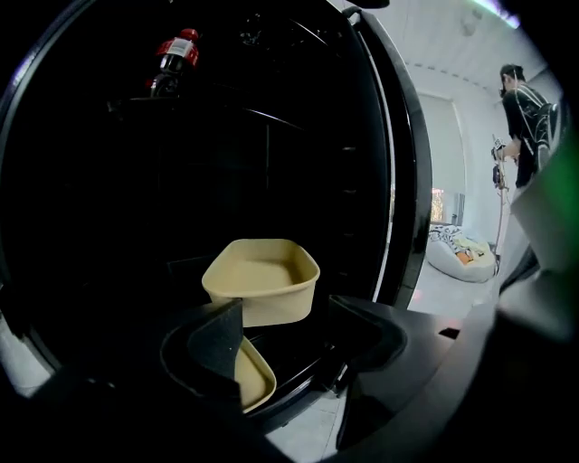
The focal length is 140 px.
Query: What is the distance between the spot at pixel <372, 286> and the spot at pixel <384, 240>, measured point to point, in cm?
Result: I'd say 6.6 cm.
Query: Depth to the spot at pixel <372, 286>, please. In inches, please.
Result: It's 6.5 in away.
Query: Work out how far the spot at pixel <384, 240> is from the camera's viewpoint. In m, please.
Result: 0.150 m, roughly.
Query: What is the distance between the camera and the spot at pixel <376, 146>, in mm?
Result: Depth: 132 mm.
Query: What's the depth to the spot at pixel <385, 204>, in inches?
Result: Around 5.5 in.
